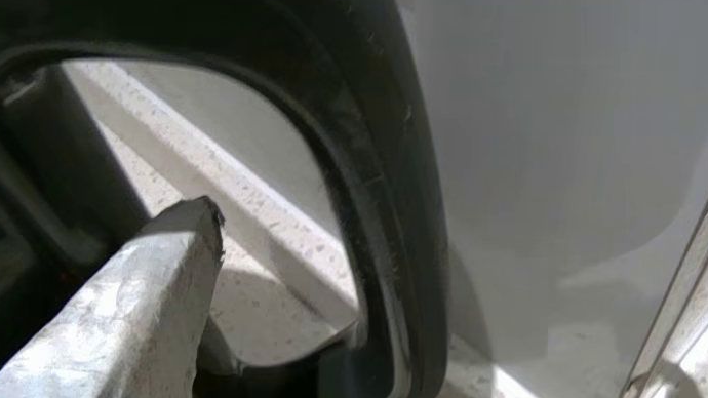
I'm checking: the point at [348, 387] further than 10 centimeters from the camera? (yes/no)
yes
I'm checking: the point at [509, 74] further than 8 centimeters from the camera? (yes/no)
yes
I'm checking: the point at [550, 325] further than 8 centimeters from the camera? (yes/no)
yes
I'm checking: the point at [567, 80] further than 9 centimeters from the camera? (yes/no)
yes
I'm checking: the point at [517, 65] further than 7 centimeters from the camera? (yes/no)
yes
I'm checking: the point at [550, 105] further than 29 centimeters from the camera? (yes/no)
no
